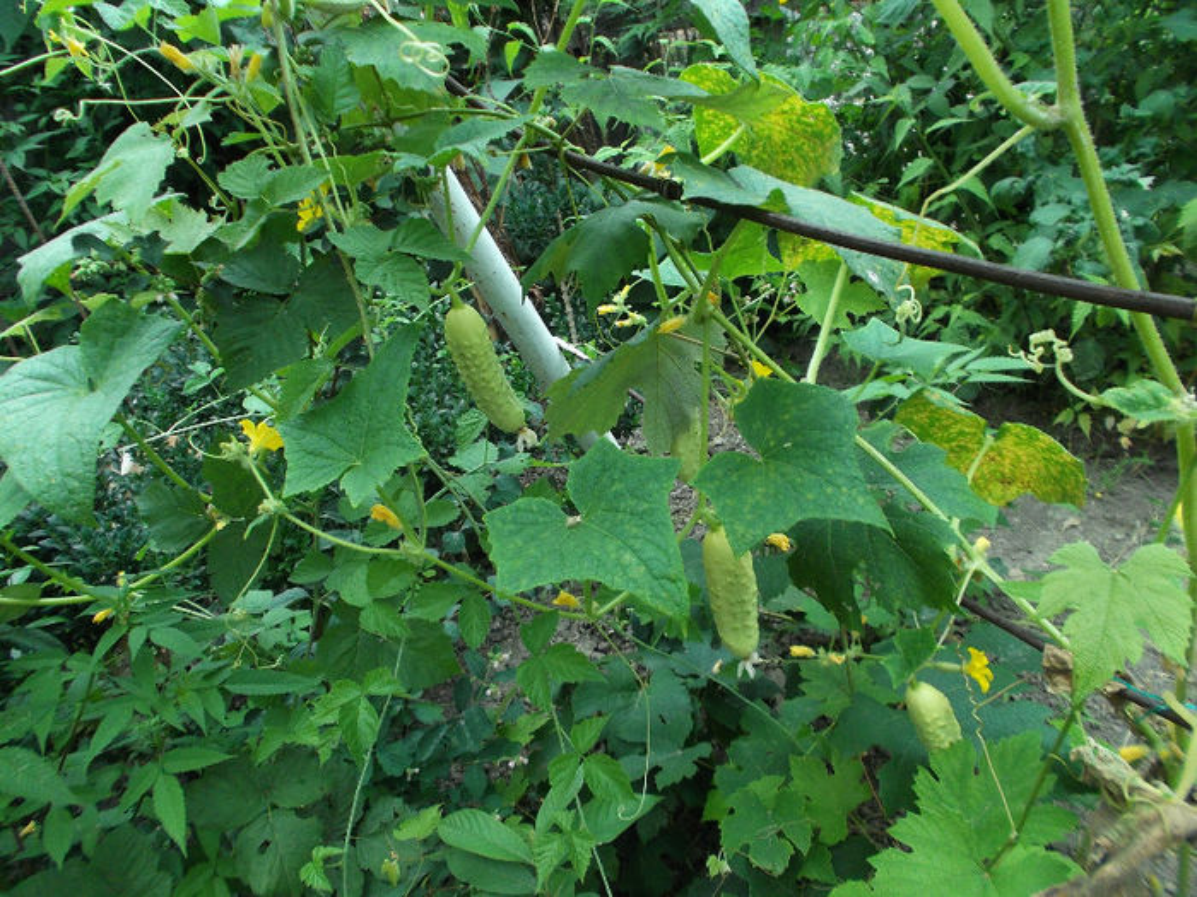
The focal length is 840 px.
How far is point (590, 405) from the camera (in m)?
0.637
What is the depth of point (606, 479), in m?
0.498
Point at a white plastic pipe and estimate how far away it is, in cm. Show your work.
Pixel: (501, 291)
Endpoints: (447, 168), (590, 445)
Apparent span = √((590 - 447)² + (445 - 168)²) = 312 px
True span ≈ 25.3 cm
Distance = focal length · true span / apparent span = 840 · 25.3 / 312 = 68.1 cm
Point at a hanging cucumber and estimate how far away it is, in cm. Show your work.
Pixel: (481, 368)
Endpoints: (454, 298), (512, 431)
Apparent span = √((512 - 454)² + (431 - 298)²) = 145 px
True span ≈ 10.0 cm
Distance = focal length · true span / apparent span = 840 · 10.0 / 145 = 57.9 cm
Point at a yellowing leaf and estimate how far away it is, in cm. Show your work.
Pixel: (768, 127)
Endpoints: (683, 79), (838, 161)
Apparent span = √((838 - 683)² + (161 - 79)²) = 175 px
True span ≈ 12.1 cm
Distance = focal length · true span / apparent span = 840 · 12.1 / 175 = 58.1 cm
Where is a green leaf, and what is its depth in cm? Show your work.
Pixel: (797, 207)
Endpoints: (674, 156), (902, 267)
Apparent span = √((902 - 674)² + (267 - 156)²) = 254 px
True span ≈ 14.4 cm
Distance = focal length · true span / apparent span = 840 · 14.4 / 254 = 47.6 cm
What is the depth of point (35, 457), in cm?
45.4
